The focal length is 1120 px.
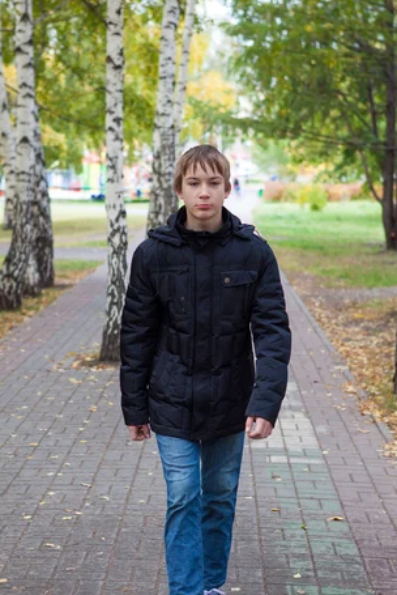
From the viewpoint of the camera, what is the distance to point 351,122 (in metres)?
29.7

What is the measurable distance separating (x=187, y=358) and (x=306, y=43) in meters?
22.1

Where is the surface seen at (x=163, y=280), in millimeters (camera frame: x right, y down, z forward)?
(-137, -67, 4452)

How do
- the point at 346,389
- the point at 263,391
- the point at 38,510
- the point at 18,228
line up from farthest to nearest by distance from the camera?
the point at 18,228
the point at 346,389
the point at 38,510
the point at 263,391

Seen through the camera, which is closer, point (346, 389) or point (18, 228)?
point (346, 389)

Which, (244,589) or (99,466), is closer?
(244,589)

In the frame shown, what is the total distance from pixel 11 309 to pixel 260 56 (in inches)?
440

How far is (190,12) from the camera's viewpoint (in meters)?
23.4

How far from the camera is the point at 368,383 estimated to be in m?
10.9

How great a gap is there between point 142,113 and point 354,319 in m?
10.5

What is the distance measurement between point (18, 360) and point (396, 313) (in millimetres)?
6542

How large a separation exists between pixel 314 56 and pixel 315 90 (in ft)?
7.43

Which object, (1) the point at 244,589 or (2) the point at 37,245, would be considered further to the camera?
(2) the point at 37,245

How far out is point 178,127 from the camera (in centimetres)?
2557

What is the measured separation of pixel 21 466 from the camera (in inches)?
296

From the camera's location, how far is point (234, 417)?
450cm

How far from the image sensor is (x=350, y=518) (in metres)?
6.37

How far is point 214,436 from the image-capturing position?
4.44 m

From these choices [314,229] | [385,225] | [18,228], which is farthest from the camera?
[314,229]

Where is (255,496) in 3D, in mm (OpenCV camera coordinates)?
(345, 1206, 6832)

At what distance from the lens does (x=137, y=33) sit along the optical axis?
80.4ft

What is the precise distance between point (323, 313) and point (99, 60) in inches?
442

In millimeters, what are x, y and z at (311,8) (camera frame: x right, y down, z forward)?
(2431, -6210, 24151)
